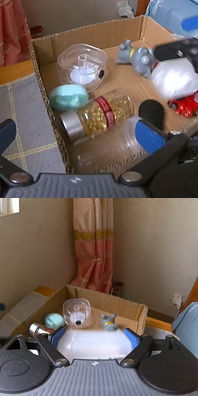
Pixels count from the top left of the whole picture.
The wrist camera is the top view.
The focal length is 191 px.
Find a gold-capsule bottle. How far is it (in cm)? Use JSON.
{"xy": [98, 114], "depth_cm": 22.4}
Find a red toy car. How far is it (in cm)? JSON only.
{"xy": [186, 104], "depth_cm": 25.1}
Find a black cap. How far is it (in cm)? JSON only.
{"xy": [152, 112], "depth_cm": 25.5}
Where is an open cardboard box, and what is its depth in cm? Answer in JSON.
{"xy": [91, 30], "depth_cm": 35.0}
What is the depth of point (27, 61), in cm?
38.8
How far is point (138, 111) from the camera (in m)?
0.262
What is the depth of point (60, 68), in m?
0.301
